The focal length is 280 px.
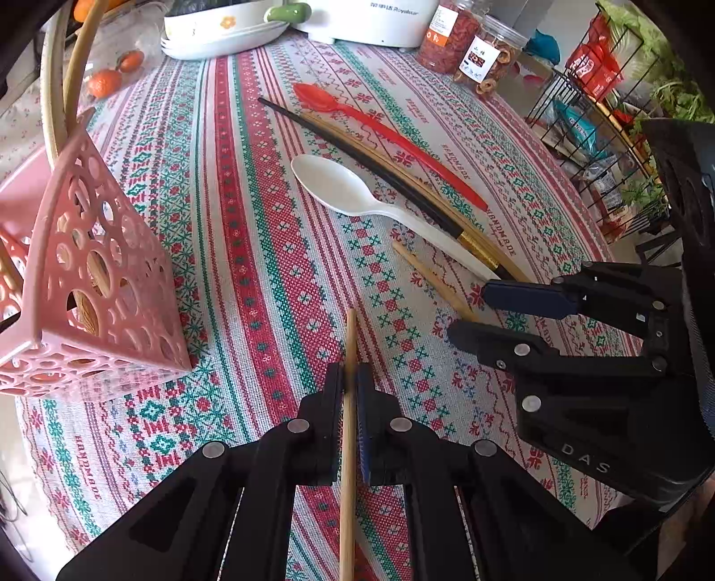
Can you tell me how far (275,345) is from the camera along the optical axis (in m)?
0.129

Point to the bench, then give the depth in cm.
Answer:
(250, 250), 14.1 cm

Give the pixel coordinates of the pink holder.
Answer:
(94, 286)

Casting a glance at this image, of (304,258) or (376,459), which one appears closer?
(376,459)

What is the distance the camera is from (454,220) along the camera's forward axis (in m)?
0.167

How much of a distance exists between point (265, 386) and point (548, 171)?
1.141 ft

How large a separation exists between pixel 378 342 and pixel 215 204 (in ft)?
0.410

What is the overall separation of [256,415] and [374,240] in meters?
0.114

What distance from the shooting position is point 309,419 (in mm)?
81

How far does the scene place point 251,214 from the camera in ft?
0.486

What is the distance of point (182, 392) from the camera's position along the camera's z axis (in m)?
0.113

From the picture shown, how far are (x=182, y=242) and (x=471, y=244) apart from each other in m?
0.177

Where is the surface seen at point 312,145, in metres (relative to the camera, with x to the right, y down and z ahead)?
(-0.027, -0.112, 0.174)

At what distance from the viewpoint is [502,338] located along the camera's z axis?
3.99 inches

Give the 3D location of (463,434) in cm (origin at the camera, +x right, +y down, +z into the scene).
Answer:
(6.3, 7.3, 12.9)

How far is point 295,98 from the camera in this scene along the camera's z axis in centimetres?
19.0

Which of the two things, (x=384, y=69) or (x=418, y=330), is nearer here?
(x=418, y=330)

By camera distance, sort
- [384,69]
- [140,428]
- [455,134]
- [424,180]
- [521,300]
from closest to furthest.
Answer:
1. [140,428]
2. [521,300]
3. [424,180]
4. [455,134]
5. [384,69]

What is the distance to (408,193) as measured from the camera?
0.551ft
